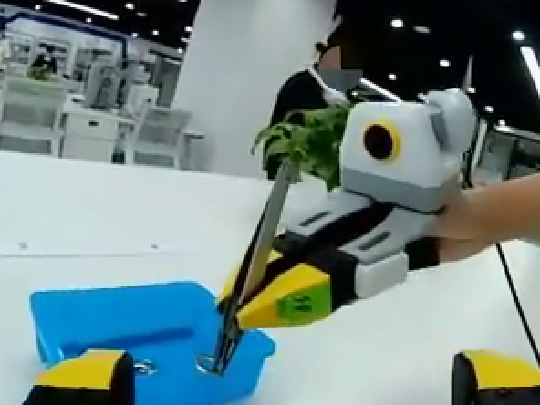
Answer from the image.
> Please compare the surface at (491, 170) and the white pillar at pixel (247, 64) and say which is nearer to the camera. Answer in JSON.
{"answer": "white pillar at pixel (247, 64)"}
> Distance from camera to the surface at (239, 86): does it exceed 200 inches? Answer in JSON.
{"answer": false}
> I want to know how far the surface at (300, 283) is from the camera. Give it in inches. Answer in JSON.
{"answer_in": 7.4}
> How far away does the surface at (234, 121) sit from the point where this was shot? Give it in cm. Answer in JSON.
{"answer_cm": 337.1}
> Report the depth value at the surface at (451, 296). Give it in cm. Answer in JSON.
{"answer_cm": 65.5}
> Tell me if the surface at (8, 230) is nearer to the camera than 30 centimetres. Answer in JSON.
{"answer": false}
